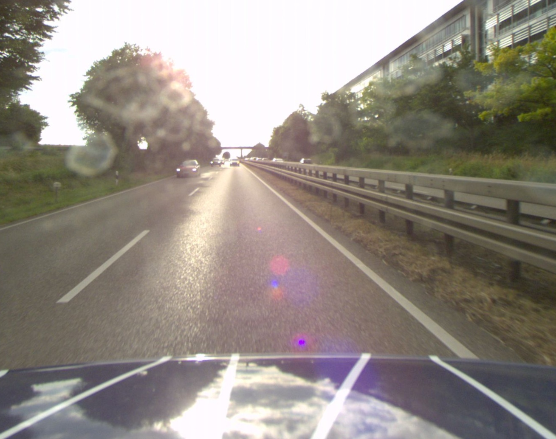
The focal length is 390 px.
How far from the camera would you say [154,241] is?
7708 mm

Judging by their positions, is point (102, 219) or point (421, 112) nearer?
point (102, 219)

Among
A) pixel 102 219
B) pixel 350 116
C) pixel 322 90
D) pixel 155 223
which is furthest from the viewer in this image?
pixel 322 90

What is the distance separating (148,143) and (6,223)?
133 feet

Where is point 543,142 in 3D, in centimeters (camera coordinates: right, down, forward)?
(1849, -563, 2916)

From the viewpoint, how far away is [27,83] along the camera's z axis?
1389cm

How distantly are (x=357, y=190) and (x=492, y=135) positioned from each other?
33326 mm

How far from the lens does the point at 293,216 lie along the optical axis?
10603 mm

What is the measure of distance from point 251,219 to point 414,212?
4596 mm

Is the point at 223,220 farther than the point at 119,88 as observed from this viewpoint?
No

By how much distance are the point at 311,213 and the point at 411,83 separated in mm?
41804

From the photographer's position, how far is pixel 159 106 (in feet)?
114

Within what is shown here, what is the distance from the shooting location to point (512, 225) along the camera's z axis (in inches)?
392

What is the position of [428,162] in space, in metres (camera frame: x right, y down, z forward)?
(12.74, -5.09, 34.91)

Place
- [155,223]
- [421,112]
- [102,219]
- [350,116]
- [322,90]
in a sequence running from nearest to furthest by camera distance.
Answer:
[155,223], [102,219], [421,112], [350,116], [322,90]

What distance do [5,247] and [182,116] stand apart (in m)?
43.3

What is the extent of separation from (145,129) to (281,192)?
2627 centimetres

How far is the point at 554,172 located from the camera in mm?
21431

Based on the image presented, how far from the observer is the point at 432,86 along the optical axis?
40.3 m

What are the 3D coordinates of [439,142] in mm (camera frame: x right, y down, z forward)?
(17741, -8909, 44839)

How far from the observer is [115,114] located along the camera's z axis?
2907 centimetres

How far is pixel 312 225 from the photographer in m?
9.26

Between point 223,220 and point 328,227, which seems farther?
point 223,220
